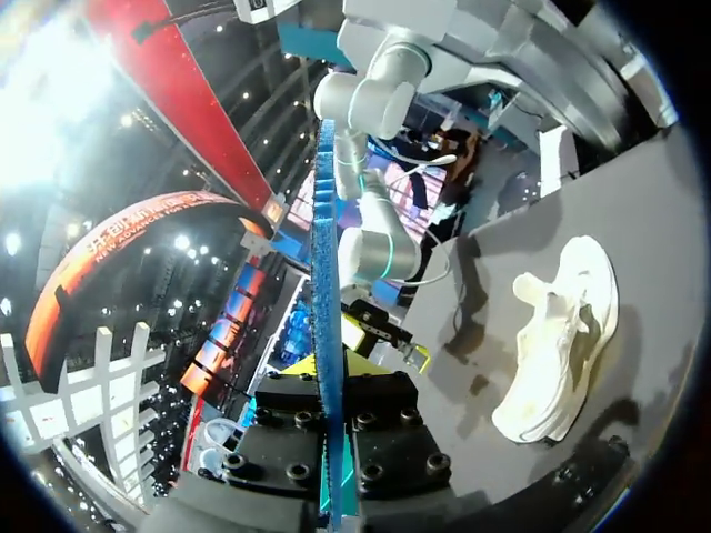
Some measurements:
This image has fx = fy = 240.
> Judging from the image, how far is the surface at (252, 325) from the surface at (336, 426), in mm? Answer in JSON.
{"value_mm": 7311}
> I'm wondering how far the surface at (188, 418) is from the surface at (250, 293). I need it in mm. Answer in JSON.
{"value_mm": 5029}
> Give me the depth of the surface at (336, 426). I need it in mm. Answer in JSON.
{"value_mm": 71}
